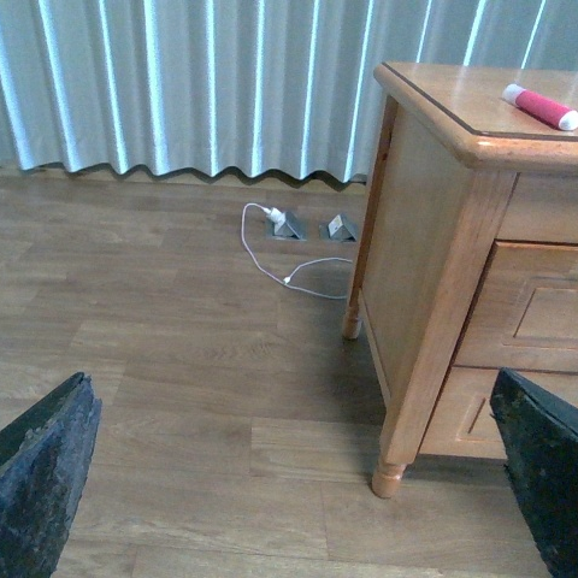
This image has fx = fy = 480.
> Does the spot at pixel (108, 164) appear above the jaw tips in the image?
yes
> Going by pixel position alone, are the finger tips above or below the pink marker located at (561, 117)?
below
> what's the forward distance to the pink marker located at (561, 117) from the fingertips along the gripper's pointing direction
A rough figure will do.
33 centimeters
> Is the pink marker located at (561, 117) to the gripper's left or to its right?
right
